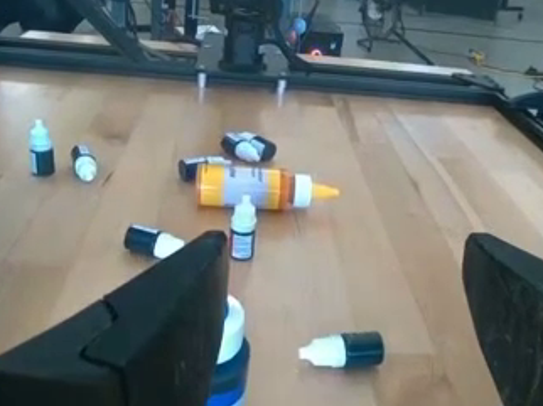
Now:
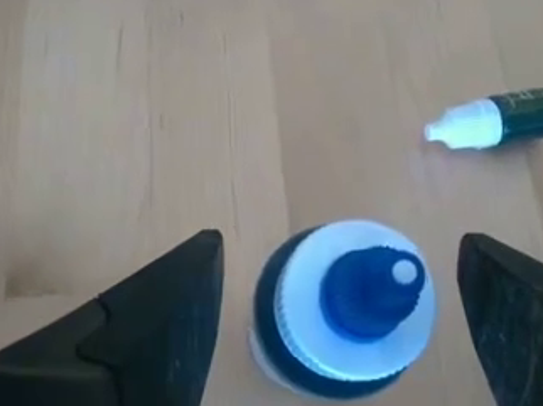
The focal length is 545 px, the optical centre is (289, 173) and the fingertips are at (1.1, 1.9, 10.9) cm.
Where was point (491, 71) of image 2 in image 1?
[349, 330]
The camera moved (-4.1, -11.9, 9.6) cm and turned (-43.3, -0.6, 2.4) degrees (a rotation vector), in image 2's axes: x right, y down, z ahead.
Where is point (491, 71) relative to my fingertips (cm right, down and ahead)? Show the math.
Same point in image 1: (349, 330)
Lens distortion: small
With the camera's turn undone = (349, 330) rotated by (43.3, 0.6, -2.4) degrees = (358, -111)
Disparity in y = -111 - 71 = -182 px
Pixels from centre = -111 - 173 = -284 px
Depth = (focal length * move down - pixels from centre * move ahead) / disparity = (545 * (-11.9) - (-284) * 9.6) / (-182) = (-6485.5 - (-2726.4)) / (-182) = -3759.1 / (-182) = 20.7 cm
Right of the camera = (x - centre x) * depth / focal length = (491 - 289) * 20.7 / 545 = 7.7 cm
Down from the camera = (y - centre y) * depth / focal length = (71 - 173) * 20.7 / 545 = -3.9 cm
From the fingertips = (right, down, depth) - fingertips = (7.7, -3.9, 20.7) - (1.1, 1.9, 10.9) = (6.6, -5.8, 9.8) cm
Between the fingers? no
